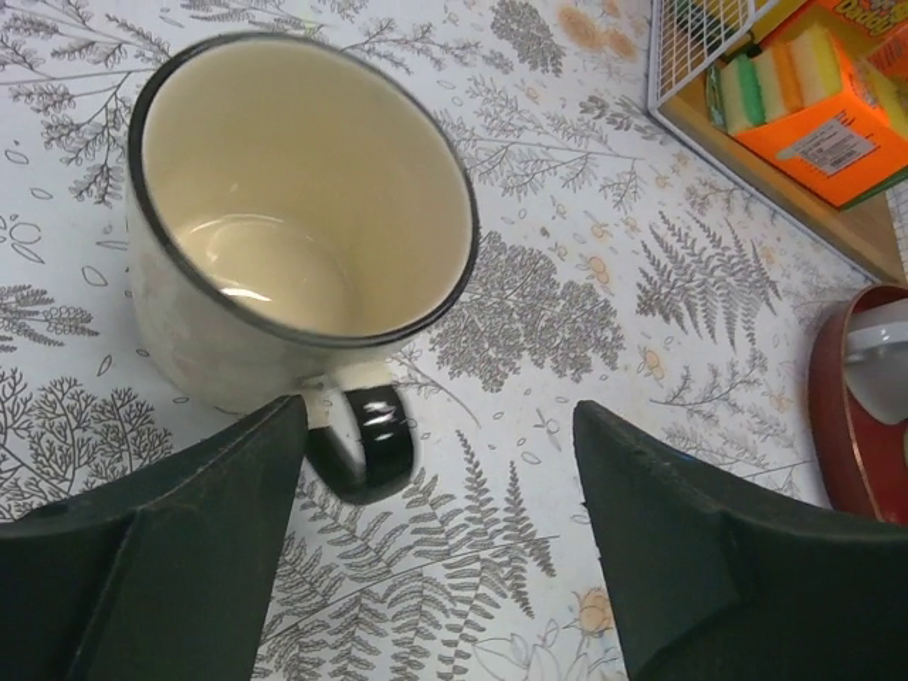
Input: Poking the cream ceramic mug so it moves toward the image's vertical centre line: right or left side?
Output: left
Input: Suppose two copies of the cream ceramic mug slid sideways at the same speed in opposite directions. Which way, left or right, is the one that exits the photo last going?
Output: right
